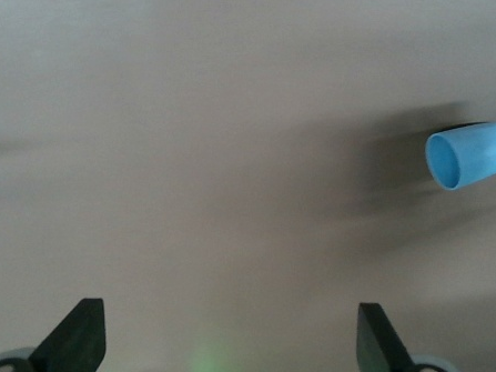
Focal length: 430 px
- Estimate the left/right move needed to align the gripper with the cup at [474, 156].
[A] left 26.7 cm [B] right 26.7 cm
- B
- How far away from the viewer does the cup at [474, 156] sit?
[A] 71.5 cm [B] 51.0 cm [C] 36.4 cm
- B
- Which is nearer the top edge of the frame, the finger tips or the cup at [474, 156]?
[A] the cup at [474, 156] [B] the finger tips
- A
